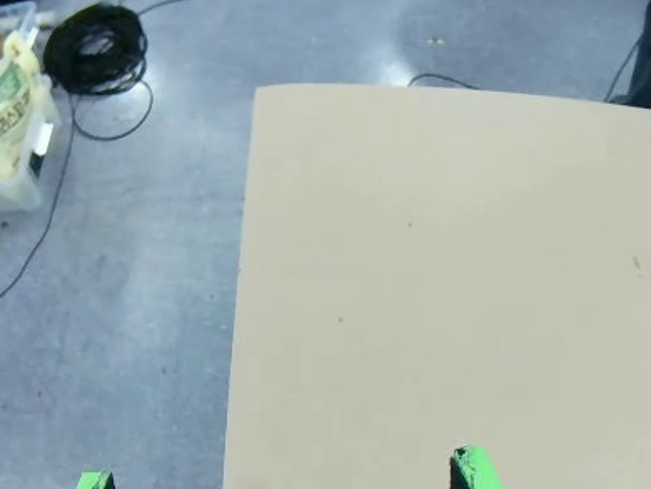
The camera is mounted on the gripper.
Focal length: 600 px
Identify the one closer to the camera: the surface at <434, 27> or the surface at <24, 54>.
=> the surface at <24, 54>
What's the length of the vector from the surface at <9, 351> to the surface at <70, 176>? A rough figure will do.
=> 0.5 m
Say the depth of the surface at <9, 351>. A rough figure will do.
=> 1.4 m
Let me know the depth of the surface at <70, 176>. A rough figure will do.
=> 1.7 m
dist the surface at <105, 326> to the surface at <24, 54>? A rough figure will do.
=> 0.8 m
